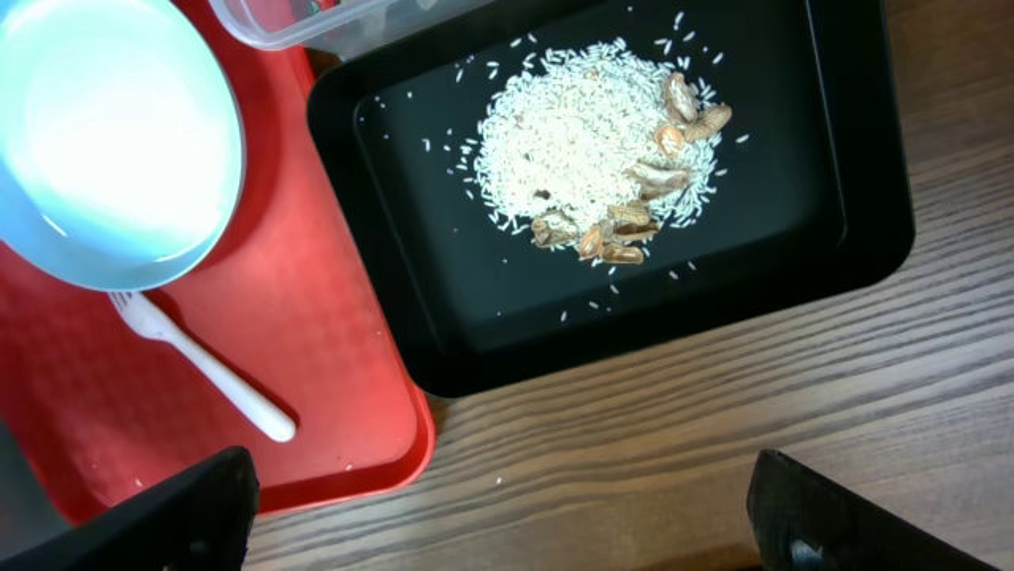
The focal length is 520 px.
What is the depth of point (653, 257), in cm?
29.7
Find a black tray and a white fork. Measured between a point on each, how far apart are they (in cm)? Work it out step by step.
Black tray: pixel (804, 232), depth ≈ 28.6 cm
White fork: pixel (149, 322), depth ≈ 33.3 cm
Difference across the image ≈ 40.3 cm
Depth difference = 33.3 - 28.6 = 4.7 cm
Total distance = √(difference across the image² + depth difference²) = √(40.3² + 4.7²) = 40.6 cm
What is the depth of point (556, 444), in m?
0.34
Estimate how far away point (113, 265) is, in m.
0.33
